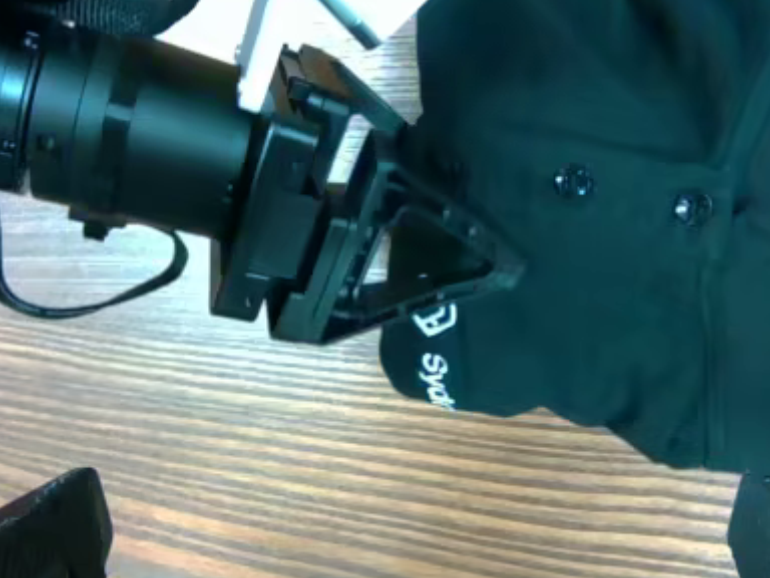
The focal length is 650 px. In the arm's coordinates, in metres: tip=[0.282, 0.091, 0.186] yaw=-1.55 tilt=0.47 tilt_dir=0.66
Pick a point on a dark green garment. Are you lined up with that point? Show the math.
Dark green garment: at (742, 59)
Going straight down, the gripper lands at: (568, 323)
Gap right in the image ~ 0.065 m
Gap up in the image ~ 0.107 m
Image right, in the arm's axes = (cos(yaw), sin(yaw)) = (cos(-1.55), sin(-1.55)) = (0.021, -1.000)
Image up, in the arm's axes = (-sin(yaw), cos(yaw)) = (1.000, 0.021)
Move = gap right * image right + gap up * image up = 0.065 * (0.021, -1.000) + 0.107 * (1.000, 0.021) = (0.108, -0.063) m
Goal = tip + move = (0.282, 0.091) + (0.108, -0.063) = (0.390, 0.028) m
Length of the move = sqrt(0.108**2 + (-0.063)**2) = 0.125 m
Lined up (within 0.02 m)? 0.125 >= 0.02, so no
